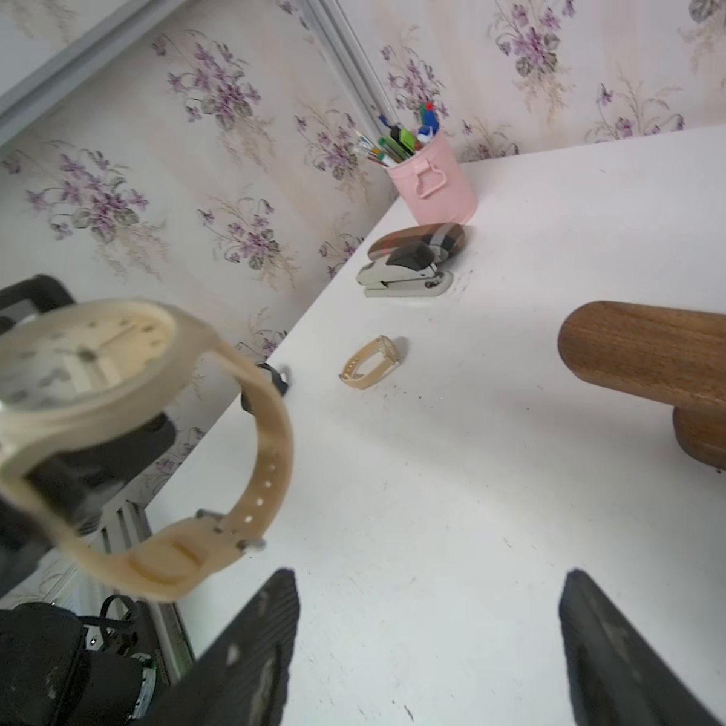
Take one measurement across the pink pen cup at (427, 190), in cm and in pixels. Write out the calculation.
Actual size ≈ 8.5 cm
Edges: (406, 203), (462, 171)
Size in pixels = √((462 - 406)² + (203 - 171)²) = 64 px
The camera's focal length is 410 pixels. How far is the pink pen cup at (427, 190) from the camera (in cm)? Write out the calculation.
Distance = focal length · actual size / size in pixels = 410 · 8.5 / 64 = 54.5 cm
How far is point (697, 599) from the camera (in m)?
0.23
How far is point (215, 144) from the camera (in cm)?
60.8
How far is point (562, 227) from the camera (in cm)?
46.9
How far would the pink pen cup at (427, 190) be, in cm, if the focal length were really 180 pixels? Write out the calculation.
Distance = focal length · actual size / size in pixels = 180 · 8.5 / 64 = 23.9 cm
